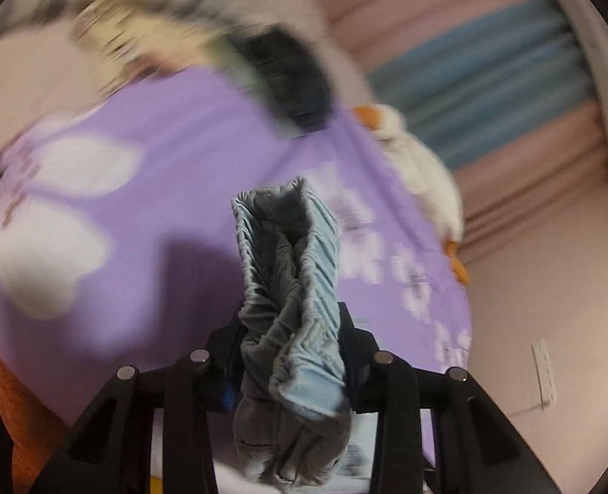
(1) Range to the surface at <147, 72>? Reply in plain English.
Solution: 7.0in.
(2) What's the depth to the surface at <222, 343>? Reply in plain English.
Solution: Its depth is about 3.3in.
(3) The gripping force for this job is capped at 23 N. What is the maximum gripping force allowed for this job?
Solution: The gripping force is capped at 23 N.
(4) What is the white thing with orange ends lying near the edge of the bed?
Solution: A plush toy, likely a duck
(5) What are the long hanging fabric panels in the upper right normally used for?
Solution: Covering a window
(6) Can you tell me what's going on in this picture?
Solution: A black gripper holds a bunched-up piece of light blue-grey fabric over a purple floral bedspread, with a white and orange plush toy and other items behind it.
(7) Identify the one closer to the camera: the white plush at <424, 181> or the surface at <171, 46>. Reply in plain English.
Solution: The surface at <171, 46> is closer to the camera.
